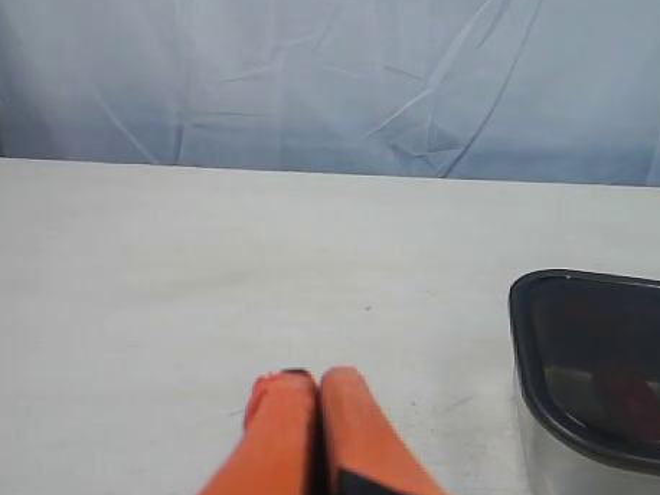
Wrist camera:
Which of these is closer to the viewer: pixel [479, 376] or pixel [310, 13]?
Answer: pixel [479, 376]
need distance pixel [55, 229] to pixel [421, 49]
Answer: 0.382 m
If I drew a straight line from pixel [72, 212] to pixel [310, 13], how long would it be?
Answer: 0.291 m
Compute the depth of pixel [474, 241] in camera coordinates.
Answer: 0.591 m
